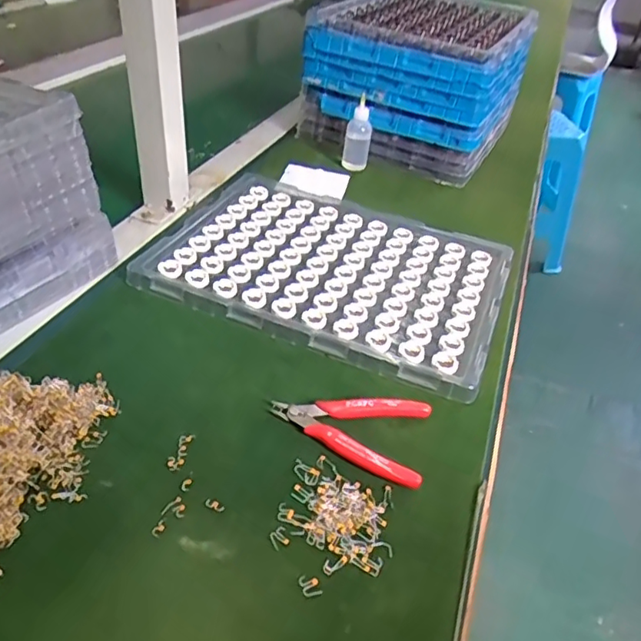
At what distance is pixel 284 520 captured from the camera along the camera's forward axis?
0.38 m

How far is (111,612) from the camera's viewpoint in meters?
0.32

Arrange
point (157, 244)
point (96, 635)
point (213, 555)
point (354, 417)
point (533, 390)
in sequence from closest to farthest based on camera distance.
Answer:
point (96, 635) → point (213, 555) → point (354, 417) → point (157, 244) → point (533, 390)

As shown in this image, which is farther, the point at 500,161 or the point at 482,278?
the point at 500,161

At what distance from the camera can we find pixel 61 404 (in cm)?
41.5

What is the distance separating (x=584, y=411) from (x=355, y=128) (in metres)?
1.10

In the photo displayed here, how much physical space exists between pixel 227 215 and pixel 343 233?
13.5 centimetres

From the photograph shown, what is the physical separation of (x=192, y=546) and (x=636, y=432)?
142.7 centimetres

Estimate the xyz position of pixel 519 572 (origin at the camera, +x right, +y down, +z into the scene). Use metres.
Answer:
(0.387, 0.490, 1.110)

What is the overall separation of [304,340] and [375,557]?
0.20 m

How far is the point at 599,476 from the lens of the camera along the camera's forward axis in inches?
53.20

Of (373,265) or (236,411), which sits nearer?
(236,411)

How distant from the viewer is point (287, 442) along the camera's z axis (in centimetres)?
43.3

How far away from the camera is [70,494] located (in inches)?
14.90

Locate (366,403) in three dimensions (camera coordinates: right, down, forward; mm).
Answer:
(37, 66, 458)

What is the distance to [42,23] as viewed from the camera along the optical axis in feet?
3.77

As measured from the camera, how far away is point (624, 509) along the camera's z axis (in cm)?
130.2

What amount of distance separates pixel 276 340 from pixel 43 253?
0.718ft

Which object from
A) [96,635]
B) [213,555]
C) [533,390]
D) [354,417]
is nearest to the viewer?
[96,635]

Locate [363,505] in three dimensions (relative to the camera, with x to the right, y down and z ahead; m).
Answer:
(0.030, 0.128, 0.396)

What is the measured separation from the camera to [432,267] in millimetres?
626

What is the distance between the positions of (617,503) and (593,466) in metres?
0.09
